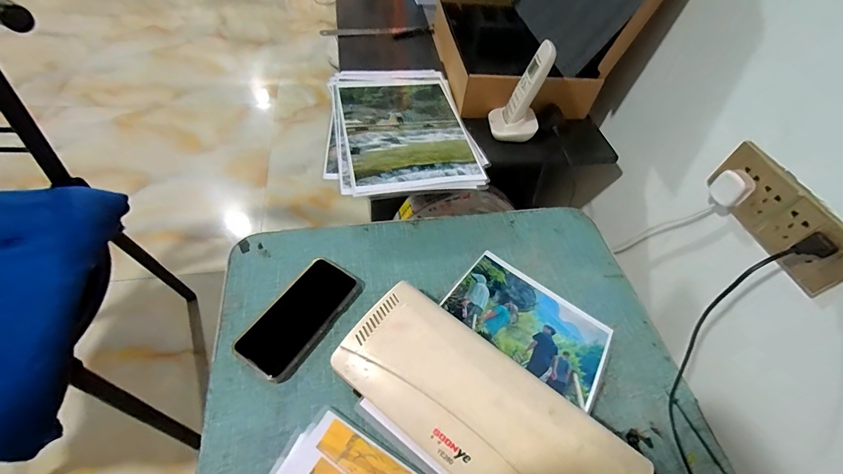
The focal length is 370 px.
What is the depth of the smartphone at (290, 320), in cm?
48.0
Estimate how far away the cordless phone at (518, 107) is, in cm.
61.0
